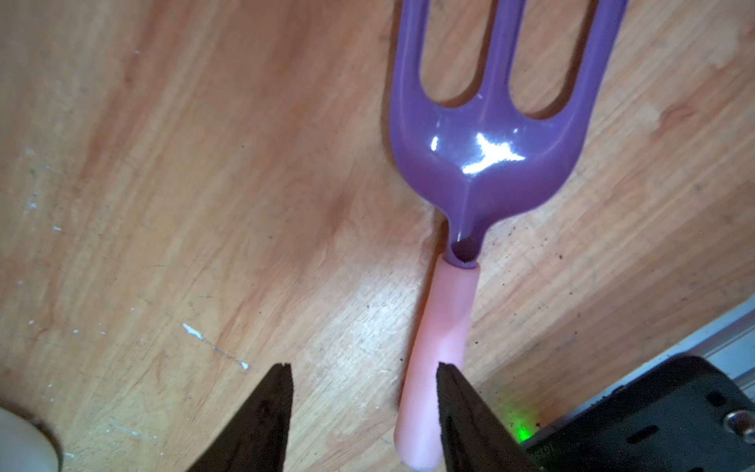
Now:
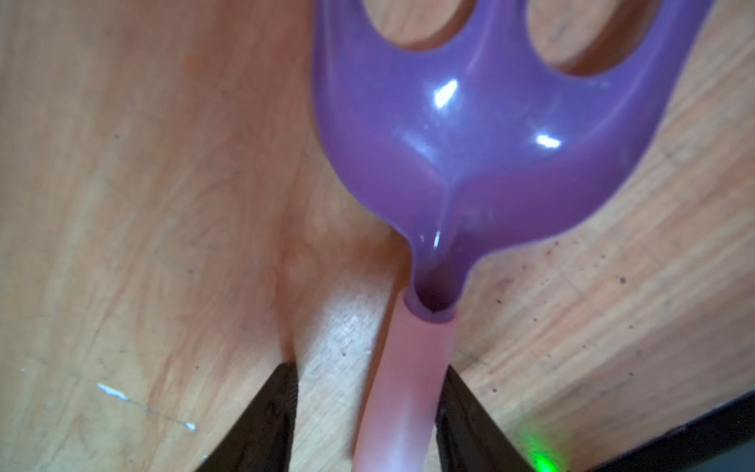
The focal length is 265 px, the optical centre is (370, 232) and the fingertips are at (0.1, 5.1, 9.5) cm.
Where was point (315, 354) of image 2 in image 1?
[347, 305]
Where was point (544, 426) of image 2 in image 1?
[515, 377]
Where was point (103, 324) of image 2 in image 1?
[200, 274]
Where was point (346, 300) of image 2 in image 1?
[373, 263]
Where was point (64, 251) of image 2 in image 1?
[189, 218]
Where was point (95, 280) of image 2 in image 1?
[204, 241]
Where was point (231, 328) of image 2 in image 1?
[291, 281]
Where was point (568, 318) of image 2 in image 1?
[526, 284]
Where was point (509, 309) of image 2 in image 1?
[485, 275]
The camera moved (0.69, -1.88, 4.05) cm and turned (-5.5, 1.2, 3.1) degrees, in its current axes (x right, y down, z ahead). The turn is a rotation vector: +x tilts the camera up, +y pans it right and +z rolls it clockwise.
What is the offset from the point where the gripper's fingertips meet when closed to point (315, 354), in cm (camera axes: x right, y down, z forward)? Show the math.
Same point in image 1: (347, 305)
Lens distortion: small
Corrected for the turn = (347, 305) rotated by (5.5, -1.2, -3.1) degrees = (345, 280)
Shift in y = 280 - 354 = -74 px
Pixels from centre = 280 - 232 = 48 px
Depth = (focal length * move down - pixels from centre * move ahead) / shift = (265 * (-1.88) - 48 * 4.05) / (-74) = (-498.2 - 194.4) / (-74) = -692.6 / (-74) = 9.4 cm
Right of the camera: about -2.0 cm
Down from the camera: about 4.1 cm
From the fingertips = (right, down, depth) - fingertips = (-2.0, 4.1, 9.4) - (0.1, 5.1, 9.5) = (-2.1, -1.0, -0.1) cm
Is that point where the fingertips would close? maybe
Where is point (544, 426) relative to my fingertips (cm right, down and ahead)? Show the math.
Same point in image 1: (515, 377)
Lens distortion: small
Corrected for the turn = (515, 377) rotated by (5.5, -1.2, -3.1) degrees = (508, 337)
Shift in y = 337 - 426 = -89 px
Pixels from centre = 337 - 232 = 105 px
Depth = (focal length * move down - pixels from centre * move ahead) / shift = (265 * (-1.88) - 105 * 4.05) / (-89) = (-498.2 - 425.25) / (-89) = -923.45 / (-89) = 10.4 cm
Right of the camera: about 6.9 cm
Down from the camera: about 7.1 cm
From the fingertips = (right, down, depth) - fingertips = (6.9, 7.1, 10.4) - (0.1, 5.1, 9.5) = (6.8, 2.0, 0.9) cm
Is that point where the fingertips would close? no
